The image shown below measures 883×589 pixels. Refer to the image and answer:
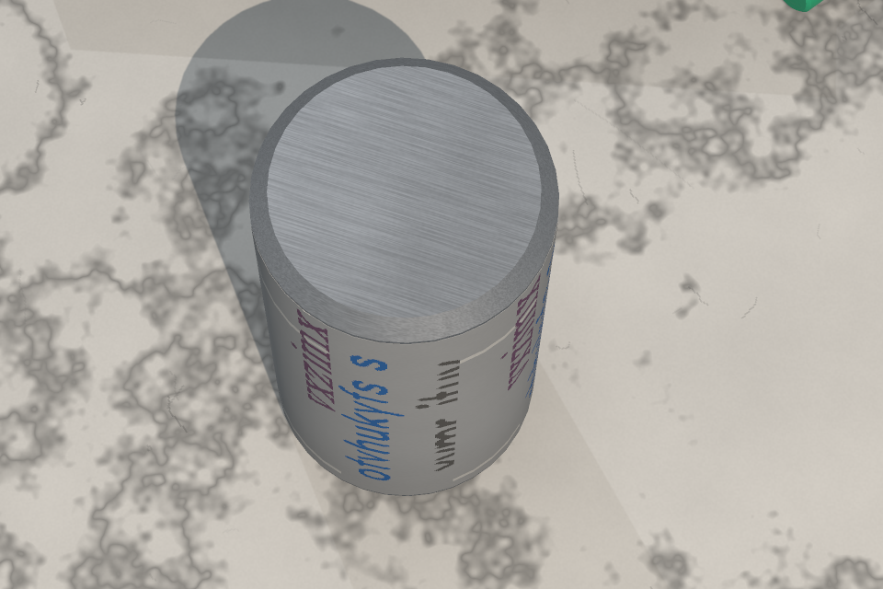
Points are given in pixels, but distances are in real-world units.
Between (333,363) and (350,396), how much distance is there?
0.018 m

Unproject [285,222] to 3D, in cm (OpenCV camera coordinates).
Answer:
(-3.3, -1.5, 49.4)

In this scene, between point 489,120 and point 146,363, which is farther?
point 146,363

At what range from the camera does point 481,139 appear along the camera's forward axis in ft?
1.645

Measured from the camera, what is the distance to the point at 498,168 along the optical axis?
499mm

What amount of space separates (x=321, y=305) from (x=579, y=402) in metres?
0.137

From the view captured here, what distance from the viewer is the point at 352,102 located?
504 millimetres

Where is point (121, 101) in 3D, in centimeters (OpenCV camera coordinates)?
(-8.7, -5.2, 63.8)

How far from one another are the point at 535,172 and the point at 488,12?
16.0 centimetres

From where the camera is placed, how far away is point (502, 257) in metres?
0.492

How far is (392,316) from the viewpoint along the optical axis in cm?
48.7

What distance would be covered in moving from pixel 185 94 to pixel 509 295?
17.8 centimetres

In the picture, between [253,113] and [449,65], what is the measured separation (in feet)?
0.449

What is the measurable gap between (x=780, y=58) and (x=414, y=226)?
0.188 metres

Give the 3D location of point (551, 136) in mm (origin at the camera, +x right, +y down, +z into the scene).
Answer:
(30, -43, 636)

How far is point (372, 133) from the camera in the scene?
0.501 m

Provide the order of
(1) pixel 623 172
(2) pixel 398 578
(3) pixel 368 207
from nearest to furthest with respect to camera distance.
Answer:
(3) pixel 368 207 < (2) pixel 398 578 < (1) pixel 623 172

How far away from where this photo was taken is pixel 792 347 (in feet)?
2.018

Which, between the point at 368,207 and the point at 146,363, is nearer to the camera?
the point at 368,207

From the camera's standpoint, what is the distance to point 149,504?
23.53 inches

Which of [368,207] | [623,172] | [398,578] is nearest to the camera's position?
[368,207]

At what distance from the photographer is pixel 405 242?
49.3cm

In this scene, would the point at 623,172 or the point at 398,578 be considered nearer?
the point at 398,578
